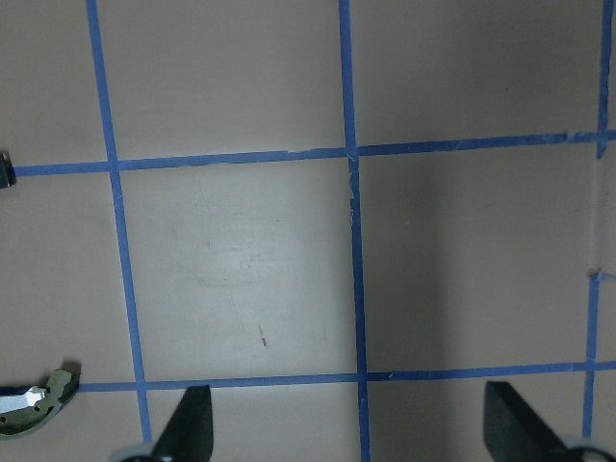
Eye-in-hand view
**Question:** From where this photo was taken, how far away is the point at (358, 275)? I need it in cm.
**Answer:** approx. 46.3 cm

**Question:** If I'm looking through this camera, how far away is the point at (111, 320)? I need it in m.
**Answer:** approx. 0.478 m

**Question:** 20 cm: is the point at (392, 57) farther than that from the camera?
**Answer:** yes

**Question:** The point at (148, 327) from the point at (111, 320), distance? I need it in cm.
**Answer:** approx. 4.1 cm

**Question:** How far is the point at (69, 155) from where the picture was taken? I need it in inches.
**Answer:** approx. 17.7 in

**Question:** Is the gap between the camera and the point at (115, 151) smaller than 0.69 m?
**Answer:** yes

